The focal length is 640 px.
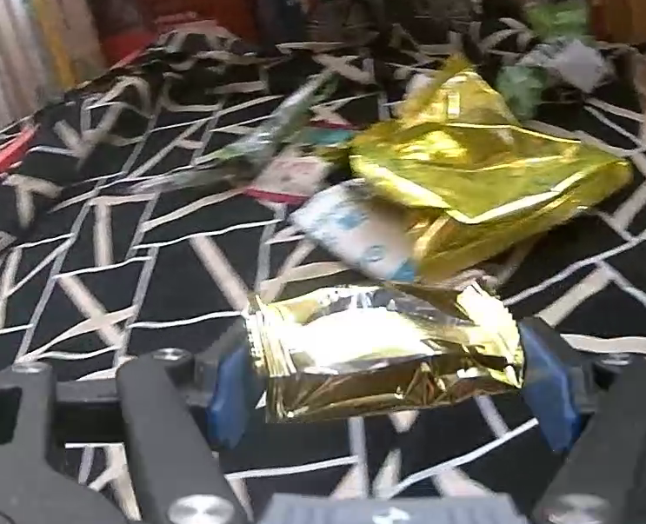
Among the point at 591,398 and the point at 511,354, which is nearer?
the point at 591,398

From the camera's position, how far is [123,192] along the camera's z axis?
0.519 meters

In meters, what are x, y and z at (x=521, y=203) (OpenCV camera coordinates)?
(0.104, -0.029, 0.328)

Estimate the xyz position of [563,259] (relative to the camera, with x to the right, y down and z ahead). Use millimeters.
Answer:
(129, 1, 334)

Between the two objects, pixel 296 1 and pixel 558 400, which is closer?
pixel 558 400

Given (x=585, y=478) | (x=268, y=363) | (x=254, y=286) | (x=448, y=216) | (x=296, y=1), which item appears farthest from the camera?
(x=296, y=1)

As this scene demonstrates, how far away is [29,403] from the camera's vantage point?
81 mm

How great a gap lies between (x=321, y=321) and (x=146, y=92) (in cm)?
52.4

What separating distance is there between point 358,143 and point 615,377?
32.4 centimetres

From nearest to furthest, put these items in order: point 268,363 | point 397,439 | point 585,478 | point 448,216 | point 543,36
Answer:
1. point 585,478
2. point 268,363
3. point 397,439
4. point 448,216
5. point 543,36

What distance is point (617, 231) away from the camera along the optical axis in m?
0.337

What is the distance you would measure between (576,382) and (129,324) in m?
0.340

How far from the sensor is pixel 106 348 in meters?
0.380

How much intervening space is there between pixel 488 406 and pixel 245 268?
0.597ft

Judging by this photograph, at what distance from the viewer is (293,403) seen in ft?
0.423

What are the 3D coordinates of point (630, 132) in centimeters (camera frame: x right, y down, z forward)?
(21.1, -8.5, 40.3)

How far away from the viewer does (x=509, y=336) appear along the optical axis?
133mm

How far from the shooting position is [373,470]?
27.5cm

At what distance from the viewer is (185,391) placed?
0.097 m

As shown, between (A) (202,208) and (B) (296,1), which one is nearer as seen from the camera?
(A) (202,208)

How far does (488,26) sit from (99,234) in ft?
1.139

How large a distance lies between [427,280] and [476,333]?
0.638 ft

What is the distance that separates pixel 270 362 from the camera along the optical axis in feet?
0.427
